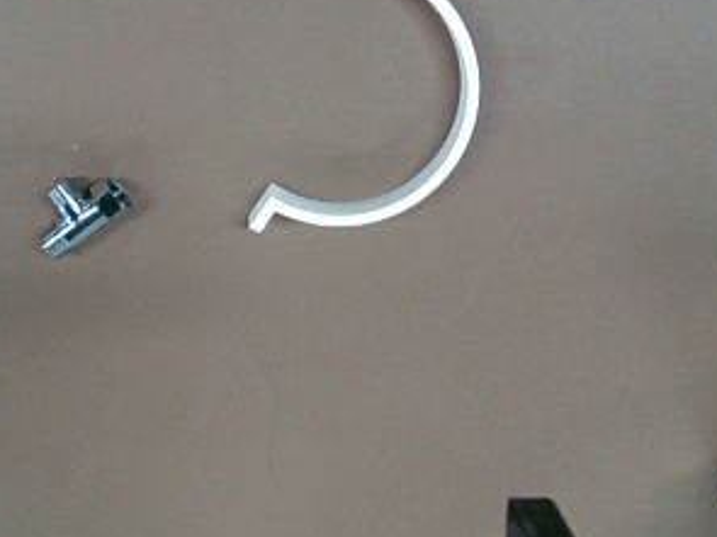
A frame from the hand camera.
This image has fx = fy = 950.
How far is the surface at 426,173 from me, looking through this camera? Roughly 56.5 centimetres.
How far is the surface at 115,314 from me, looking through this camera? Roughly 58.9 centimetres.
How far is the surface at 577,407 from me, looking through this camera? Roughly 63.4 centimetres.
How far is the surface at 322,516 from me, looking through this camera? Roughly 64.5 centimetres.
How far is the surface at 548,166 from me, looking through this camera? Roughly 58.2 centimetres.
